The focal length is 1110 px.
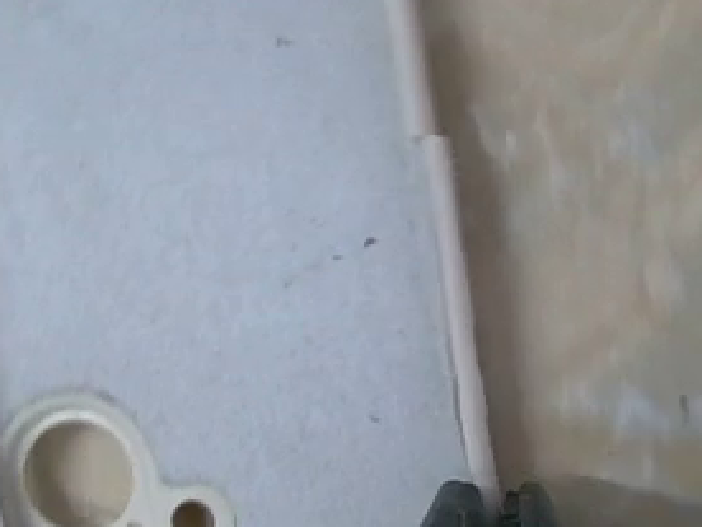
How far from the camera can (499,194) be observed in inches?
6.10

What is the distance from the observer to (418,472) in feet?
0.508

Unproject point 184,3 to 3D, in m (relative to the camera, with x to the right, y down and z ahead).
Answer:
(-0.023, -0.037, 0.168)

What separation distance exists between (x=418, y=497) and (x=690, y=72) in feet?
0.229

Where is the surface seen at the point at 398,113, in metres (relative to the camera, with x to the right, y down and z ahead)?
(0.007, -0.021, 0.158)

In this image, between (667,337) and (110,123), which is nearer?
(667,337)

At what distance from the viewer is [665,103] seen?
150 mm

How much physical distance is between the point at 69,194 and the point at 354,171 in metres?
0.043

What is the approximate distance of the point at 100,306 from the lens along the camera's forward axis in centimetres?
16.8

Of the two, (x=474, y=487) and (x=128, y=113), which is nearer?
(x=474, y=487)

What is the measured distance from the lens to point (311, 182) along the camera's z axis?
0.161m

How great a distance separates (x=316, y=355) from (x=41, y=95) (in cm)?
5.6

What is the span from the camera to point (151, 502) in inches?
6.48

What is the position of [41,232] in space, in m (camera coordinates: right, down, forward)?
(-0.045, -0.004, 0.172)

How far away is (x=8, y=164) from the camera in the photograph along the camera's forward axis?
0.174 m

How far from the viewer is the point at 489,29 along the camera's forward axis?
157 mm

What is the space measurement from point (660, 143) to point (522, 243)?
0.023 m

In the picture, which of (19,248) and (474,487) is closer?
(474,487)

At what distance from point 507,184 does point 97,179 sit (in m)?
0.060

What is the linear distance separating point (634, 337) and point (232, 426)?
0.059 meters

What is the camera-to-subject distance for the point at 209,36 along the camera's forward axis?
167 millimetres
